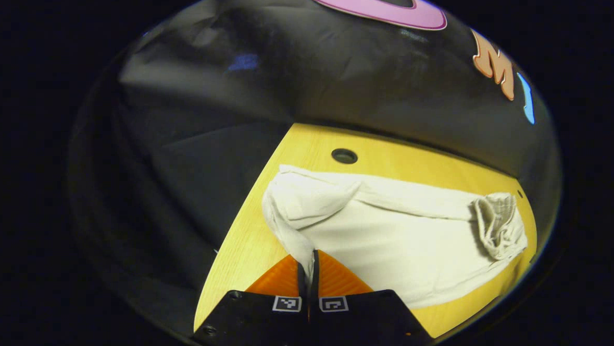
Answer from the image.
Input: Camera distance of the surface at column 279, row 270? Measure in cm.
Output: ~10.0 centimeters
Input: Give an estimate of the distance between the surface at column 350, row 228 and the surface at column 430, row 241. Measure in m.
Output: ~0.114 meters
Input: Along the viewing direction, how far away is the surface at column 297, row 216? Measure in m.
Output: ~0.171 meters
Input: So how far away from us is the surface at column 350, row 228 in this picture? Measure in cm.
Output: ~17.0 centimeters
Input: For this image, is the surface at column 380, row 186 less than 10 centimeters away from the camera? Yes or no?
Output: no
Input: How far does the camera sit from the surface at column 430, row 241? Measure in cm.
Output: ~15.1 centimeters
